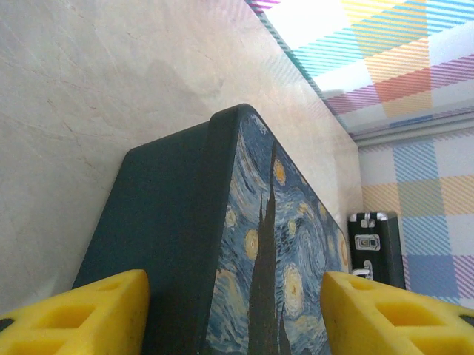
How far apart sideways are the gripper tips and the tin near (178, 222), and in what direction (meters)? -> 0.021 m left
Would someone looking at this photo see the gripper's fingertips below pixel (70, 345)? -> no
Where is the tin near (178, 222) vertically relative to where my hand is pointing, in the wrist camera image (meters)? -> 0.010 m up
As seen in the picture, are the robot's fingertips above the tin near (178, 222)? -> no
